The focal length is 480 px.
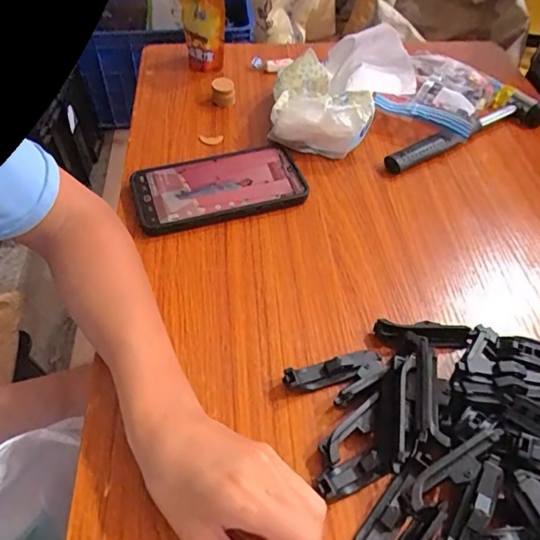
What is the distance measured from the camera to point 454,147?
0.53 meters

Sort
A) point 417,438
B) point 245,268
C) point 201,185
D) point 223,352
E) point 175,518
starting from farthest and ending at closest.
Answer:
1. point 201,185
2. point 245,268
3. point 223,352
4. point 417,438
5. point 175,518

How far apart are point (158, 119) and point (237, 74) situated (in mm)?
144

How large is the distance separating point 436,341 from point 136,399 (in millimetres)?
222

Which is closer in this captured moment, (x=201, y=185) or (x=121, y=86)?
(x=201, y=185)

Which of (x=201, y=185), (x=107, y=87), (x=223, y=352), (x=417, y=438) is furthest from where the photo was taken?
(x=107, y=87)

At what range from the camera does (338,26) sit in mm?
2366

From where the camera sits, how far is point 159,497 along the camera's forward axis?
266 millimetres

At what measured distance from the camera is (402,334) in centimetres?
35.9

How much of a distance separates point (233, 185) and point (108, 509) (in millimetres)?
292

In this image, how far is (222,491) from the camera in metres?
0.24

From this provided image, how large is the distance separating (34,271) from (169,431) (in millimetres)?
1091

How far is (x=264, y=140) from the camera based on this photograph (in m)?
0.53

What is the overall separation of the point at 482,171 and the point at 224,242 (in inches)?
11.68

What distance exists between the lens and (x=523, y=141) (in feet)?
1.86

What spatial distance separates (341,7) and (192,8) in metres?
2.06

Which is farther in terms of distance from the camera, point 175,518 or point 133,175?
point 133,175

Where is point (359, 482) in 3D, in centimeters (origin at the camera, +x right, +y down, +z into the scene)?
(5.6, 13.2, 30.4)

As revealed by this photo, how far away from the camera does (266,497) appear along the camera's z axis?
243 millimetres

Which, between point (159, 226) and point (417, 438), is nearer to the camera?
point (417, 438)

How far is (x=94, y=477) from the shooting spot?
11.96 inches

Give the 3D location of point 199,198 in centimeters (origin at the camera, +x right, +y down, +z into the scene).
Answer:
(-6.7, -6.7, 45.0)

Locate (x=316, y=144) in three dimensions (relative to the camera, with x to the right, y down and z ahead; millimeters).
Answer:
(49, -132, 506)
